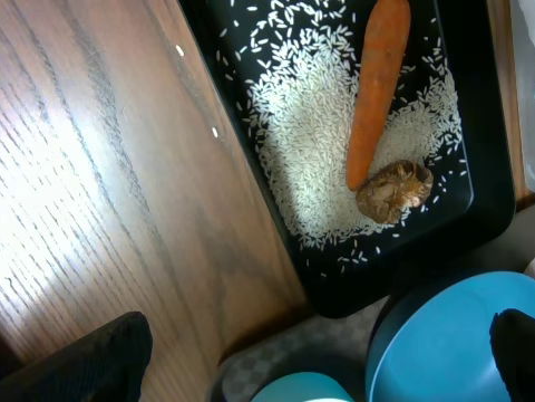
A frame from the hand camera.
For the next grasp on the carrot at (390, 18), shift left or shift right? Answer: Right.
to get to the light blue cup at (309, 384), which way does the gripper go and how far on each axis Answer: Left by 0.011 meters, down by 0.199 meters, forward by 0.134 meters.
would 0.09 meters of forward travel leave the gripper short of the carrot at (390, 18)
Return a boolean. Answer: True
Question for the scene: gripper goes 0.16 meters ahead in its facing direction — is the shallow black tray at (467, 219) still beyond it? Return a boolean. Answer: True
How much do I need to move up or down, in my own frame, to center the gripper on the carrot at (390, 18)? Answer: Up by 0.076 meters.
